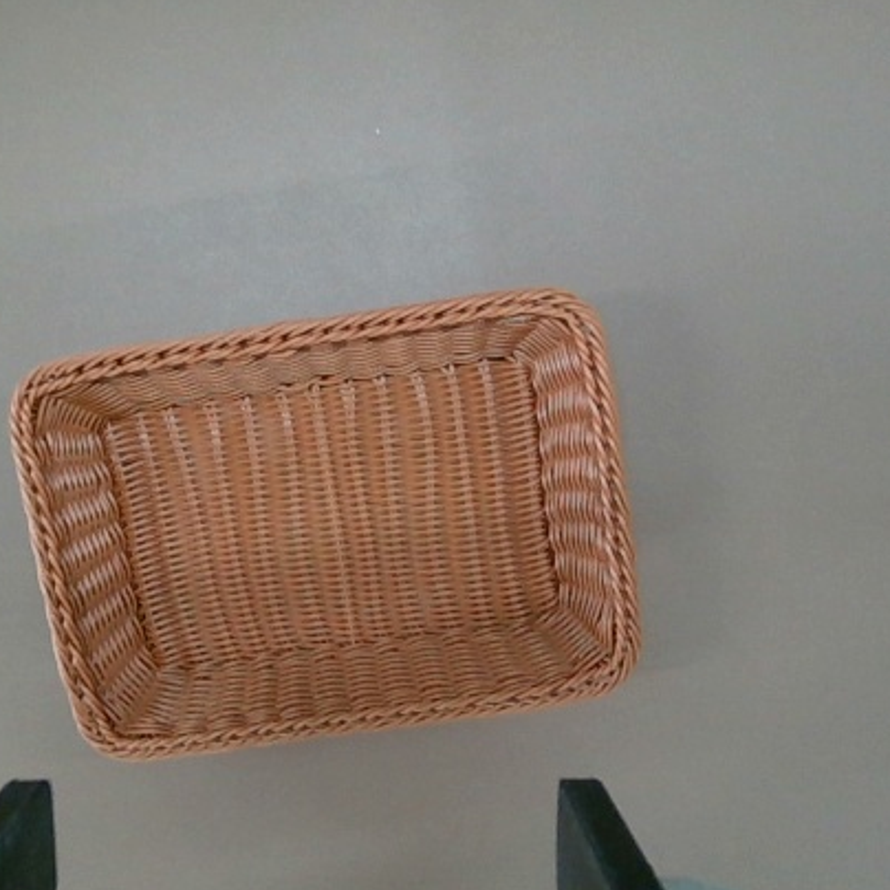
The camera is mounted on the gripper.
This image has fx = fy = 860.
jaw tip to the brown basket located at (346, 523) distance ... 39.2 centimeters
